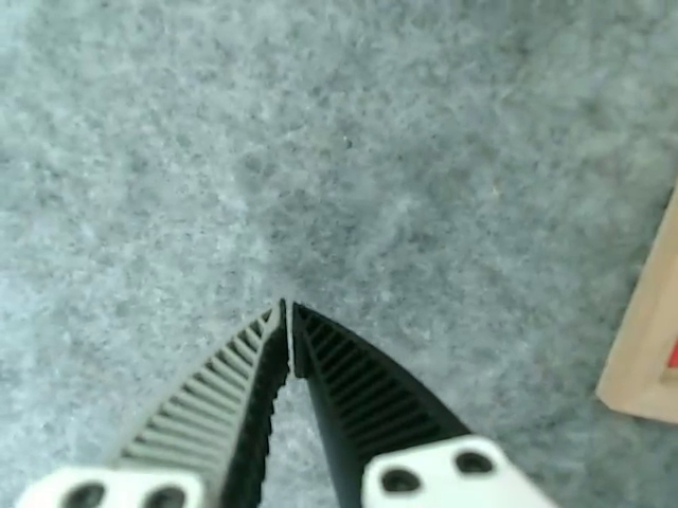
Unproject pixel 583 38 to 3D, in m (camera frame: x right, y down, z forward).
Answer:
(0.059, -0.049, 0.112)

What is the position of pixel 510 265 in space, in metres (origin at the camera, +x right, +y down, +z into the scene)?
(0.048, 0.004, 0.129)

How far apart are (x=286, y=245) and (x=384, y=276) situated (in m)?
0.028

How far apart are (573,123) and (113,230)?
0.404ft

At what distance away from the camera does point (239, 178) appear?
0.417 feet

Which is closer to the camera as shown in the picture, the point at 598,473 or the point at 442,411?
the point at 442,411

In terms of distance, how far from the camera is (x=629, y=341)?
125 millimetres

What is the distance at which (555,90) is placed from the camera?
0.378 feet

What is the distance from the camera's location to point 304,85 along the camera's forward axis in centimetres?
11.8

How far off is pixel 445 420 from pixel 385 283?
0.053 metres

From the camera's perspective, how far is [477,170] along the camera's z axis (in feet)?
0.400

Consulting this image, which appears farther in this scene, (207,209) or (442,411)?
(207,209)

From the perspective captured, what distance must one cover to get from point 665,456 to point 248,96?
162mm

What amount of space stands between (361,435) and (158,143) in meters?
0.089

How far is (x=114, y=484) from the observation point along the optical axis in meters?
0.069

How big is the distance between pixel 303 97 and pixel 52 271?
0.088 meters

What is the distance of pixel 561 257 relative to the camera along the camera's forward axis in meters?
0.128

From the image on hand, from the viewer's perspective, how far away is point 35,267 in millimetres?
138

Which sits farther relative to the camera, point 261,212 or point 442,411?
point 261,212

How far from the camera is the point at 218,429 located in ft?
0.274

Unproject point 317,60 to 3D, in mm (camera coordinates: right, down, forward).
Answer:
(-3, -46, 116)
